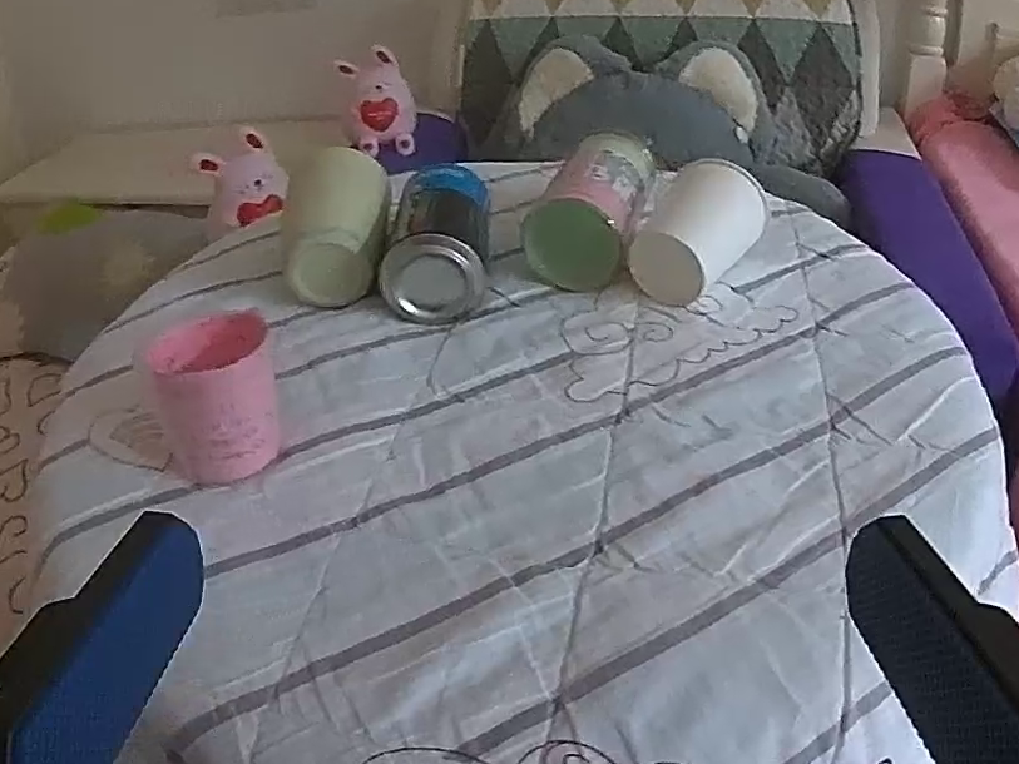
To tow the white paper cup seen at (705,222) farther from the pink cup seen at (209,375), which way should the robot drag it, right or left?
right
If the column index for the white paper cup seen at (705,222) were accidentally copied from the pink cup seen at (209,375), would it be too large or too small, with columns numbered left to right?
too small
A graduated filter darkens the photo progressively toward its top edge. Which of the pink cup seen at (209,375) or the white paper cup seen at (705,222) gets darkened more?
the white paper cup
